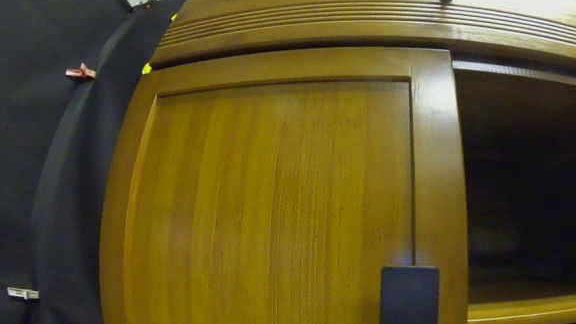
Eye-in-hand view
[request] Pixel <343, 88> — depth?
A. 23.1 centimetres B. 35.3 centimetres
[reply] A
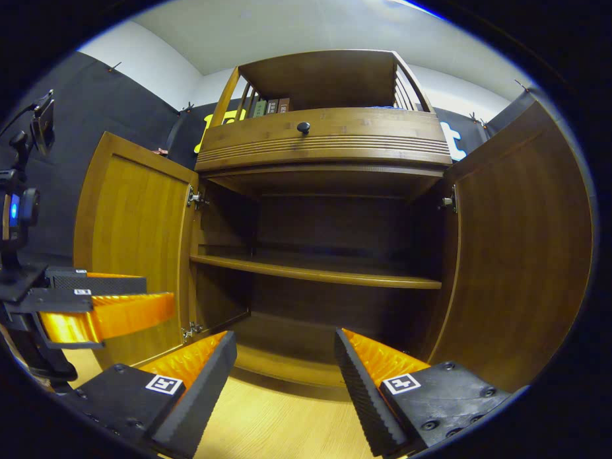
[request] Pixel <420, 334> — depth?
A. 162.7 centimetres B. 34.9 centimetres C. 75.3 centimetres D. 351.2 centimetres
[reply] B
